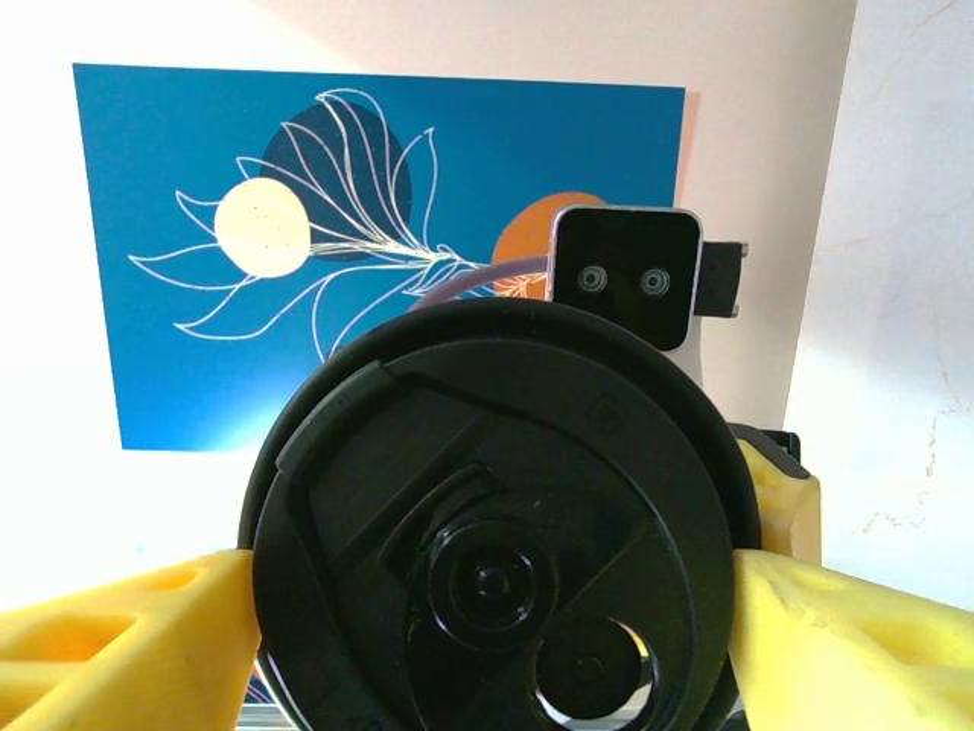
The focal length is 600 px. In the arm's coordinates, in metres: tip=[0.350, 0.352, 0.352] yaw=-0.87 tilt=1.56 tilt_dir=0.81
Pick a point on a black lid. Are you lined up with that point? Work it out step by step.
Black lid: pixel (504, 518)
Going straight down, the gripper lands at: (492, 579)
Offset right in the image ≈ 0.014 m
Offset up in the image ≈ 0.000 m
Image right, in the arm's axes = (cos(yaw), sin(yaw)) = (cos(-0.87), sin(-0.87)) = (0.645, -0.764)
Image up, in the arm's axes = (-sin(yaw), cos(yaw)) = (0.764, 0.645)
Move = offset right * image right + offset up * image up = 0.014 * (0.645, -0.764) + 0.000 * (0.764, 0.645) = (0.009, -0.011) m
Target = tip + move = (0.350, 0.352) + (0.009, -0.011) = (0.359, 0.341) m
Distance to move = sqrt(0.009^2 + (-0.011)^2) = 0.014 m
Lined up (within 0.02 m)? 0.014 < 0.02, so yes
